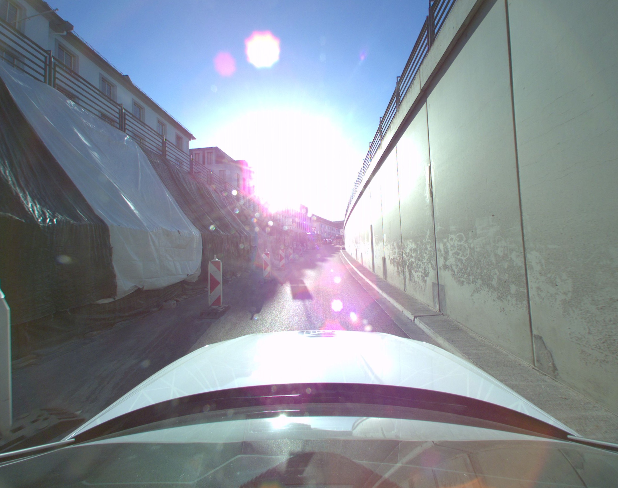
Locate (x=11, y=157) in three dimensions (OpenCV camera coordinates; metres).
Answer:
(-4.66, -1.30, 3.57)

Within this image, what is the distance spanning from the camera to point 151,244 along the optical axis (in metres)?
5.31

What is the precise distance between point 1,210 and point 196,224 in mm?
5232

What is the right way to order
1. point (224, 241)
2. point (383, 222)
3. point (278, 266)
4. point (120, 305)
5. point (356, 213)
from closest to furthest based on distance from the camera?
point (120, 305) → point (383, 222) → point (224, 241) → point (278, 266) → point (356, 213)

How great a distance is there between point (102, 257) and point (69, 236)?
2.00 ft

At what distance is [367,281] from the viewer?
29.4 feet

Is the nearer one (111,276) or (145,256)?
(111,276)

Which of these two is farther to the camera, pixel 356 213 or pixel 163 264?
pixel 356 213

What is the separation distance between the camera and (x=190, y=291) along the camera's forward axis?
7.11 m

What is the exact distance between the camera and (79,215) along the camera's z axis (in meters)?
3.89

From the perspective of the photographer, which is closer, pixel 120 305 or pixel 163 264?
pixel 120 305

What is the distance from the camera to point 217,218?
34.9 ft

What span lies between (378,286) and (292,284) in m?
3.08

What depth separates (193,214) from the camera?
28.0 ft

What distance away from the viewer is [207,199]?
433 inches

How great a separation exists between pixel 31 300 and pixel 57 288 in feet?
1.04

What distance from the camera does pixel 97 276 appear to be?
3993 mm

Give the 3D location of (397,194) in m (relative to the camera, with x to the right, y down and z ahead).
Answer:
(2.46, -1.38, 6.71)

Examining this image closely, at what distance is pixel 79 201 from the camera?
167 inches

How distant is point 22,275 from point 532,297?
621cm

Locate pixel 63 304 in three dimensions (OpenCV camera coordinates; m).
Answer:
(-3.76, 0.92, 3.48)

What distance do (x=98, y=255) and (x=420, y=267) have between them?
252 inches

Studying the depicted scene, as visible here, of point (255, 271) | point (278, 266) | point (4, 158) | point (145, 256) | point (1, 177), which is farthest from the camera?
point (278, 266)
